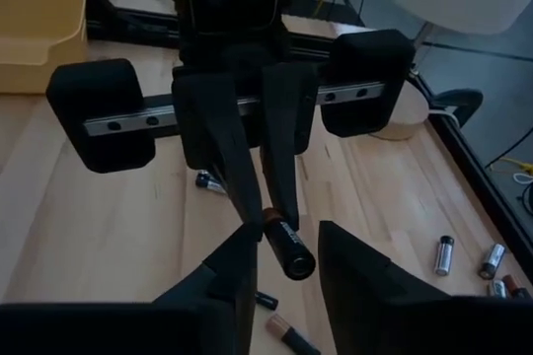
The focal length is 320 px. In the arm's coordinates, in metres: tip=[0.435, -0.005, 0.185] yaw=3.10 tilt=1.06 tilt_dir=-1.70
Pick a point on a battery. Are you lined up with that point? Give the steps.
Battery: pixel (445, 247)
Where the gripper would land if it went straight down: (278, 235)
Offset right in the picture ≈ 0.241 m
Offset up in the picture ≈ 0.114 m (measured in the arm's xy plane; from this camera angle, the point appears below the landing spot)
Picture right, in the arm's axes = (cos(yaw), sin(yaw)) = (cos(3.10), sin(3.10)) = (-0.999, 0.042)
Picture up, in the arm's axes = (-sin(yaw), cos(yaw)) = (-0.042, -0.999)
Move = offset right × picture right + offset up × picture up = 0.241 × (-0.999, 0.042) + 0.114 × (-0.042, -0.999) = (-0.246, -0.104) m
Goal = tip + move = (0.435, -0.005) + (-0.246, -0.104) = (0.189, -0.109) m
Length of the move = √((-0.246)² + (-0.104)²) = 0.267 m
Lined up (within 0.02 m)? 0.267 ≥ 0.02, so no
